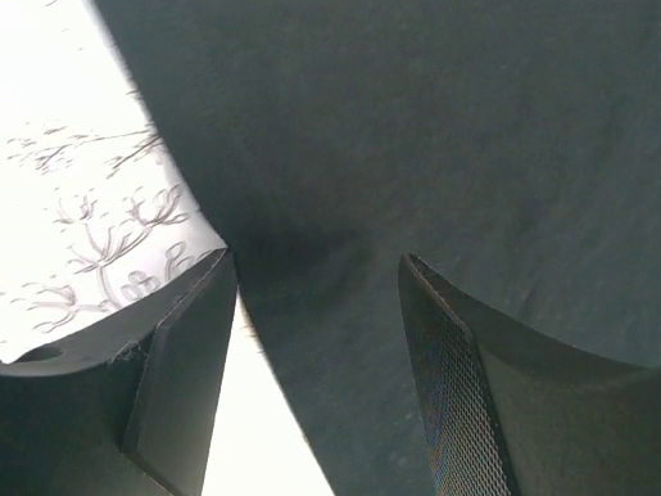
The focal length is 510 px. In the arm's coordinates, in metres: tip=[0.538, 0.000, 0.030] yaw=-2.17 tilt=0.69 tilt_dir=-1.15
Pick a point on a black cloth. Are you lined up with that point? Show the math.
Black cloth: pixel (480, 81)
Spot straight below the gripper: (297, 247)
Offset right in the image ≈ 0.065 m
Offset up in the image ≈ 0.050 m
Image right, in the arm's axes = (cos(yaw), sin(yaw)) = (cos(-2.17), sin(-2.17)) = (-0.564, -0.826)
Image up, in the arm's axes = (-sin(yaw), cos(yaw)) = (0.826, -0.564)
Move = offset right × image right + offset up × image up = 0.065 × (-0.564, -0.826) + 0.050 × (0.826, -0.564) = (0.005, -0.082) m
Goal = tip + move = (0.538, 0.000) + (0.005, -0.082) = (0.543, -0.082) m
Length of the move = √(0.005² + (-0.082)²) = 0.082 m
Lined up (within 0.02 m)? 0.082 ≥ 0.02, so no
